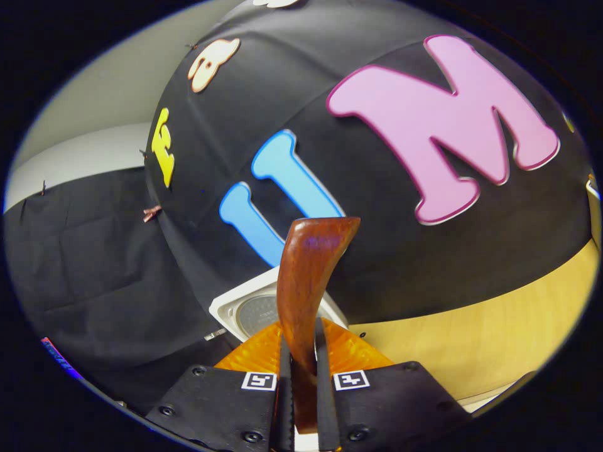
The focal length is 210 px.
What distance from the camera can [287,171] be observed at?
36.5 centimetres

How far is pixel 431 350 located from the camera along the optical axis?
1.058 feet

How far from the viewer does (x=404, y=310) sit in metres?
0.407

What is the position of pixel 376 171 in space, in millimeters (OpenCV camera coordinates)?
(119, -99, 295)

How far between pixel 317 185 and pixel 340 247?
0.927 ft

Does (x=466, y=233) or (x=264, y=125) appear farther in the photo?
(x=264, y=125)

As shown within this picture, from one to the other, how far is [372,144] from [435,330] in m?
0.528

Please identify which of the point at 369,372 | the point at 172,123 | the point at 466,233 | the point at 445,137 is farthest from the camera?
the point at 172,123

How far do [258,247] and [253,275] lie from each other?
4.76 inches

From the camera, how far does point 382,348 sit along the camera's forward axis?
1.456 feet

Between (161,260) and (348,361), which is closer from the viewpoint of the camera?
(348,361)

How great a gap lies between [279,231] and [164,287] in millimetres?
622

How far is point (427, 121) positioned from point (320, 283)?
300 mm

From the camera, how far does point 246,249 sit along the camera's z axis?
0.513 metres

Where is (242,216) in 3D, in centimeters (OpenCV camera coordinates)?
(-14.2, -2.7, 46.8)

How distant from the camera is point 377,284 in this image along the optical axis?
40.0 cm

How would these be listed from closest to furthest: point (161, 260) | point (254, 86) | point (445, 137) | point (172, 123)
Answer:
point (445, 137), point (254, 86), point (172, 123), point (161, 260)

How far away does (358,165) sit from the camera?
0.998ft

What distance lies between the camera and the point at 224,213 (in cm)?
49.8

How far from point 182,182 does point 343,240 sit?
0.656 m

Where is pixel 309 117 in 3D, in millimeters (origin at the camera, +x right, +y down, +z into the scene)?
(15, -213, 301)

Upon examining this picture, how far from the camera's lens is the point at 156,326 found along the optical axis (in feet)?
1.692
